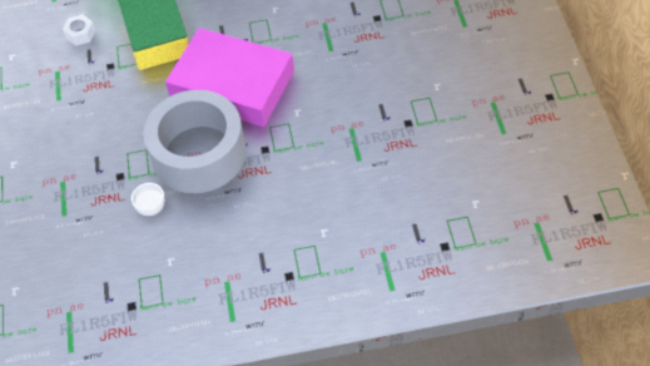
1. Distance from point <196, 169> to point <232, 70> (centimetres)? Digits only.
14.8
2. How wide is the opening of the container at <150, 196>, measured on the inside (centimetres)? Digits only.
3.2
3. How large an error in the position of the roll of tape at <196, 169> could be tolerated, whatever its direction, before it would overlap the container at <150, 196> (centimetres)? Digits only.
1.1
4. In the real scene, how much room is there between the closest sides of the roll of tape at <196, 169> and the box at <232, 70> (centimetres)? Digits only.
0.5
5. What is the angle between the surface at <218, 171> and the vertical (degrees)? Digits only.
0
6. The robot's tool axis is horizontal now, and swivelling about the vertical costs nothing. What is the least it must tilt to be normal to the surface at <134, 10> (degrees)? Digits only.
90
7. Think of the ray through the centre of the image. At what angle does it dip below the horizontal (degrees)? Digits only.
56
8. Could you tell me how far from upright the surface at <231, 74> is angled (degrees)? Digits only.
90
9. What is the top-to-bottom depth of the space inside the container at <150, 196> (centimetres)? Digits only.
1.1
